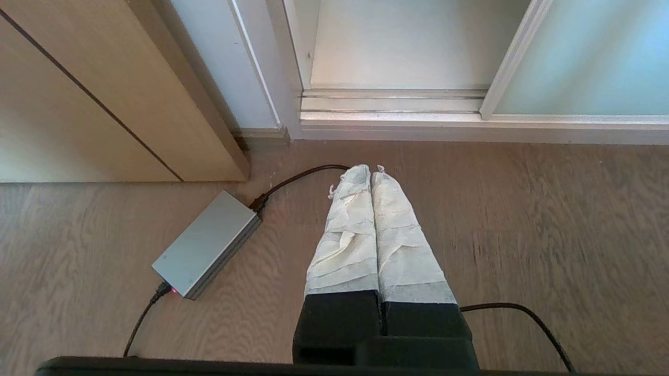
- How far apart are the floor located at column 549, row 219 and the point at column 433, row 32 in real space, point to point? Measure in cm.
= 54
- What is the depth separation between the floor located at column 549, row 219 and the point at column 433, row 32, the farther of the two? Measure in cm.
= 14
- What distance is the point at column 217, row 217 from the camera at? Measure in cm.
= 73
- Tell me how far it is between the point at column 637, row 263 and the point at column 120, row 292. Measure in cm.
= 108
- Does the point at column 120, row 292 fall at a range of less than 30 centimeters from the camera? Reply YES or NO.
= NO
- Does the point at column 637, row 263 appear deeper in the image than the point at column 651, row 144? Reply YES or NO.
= NO
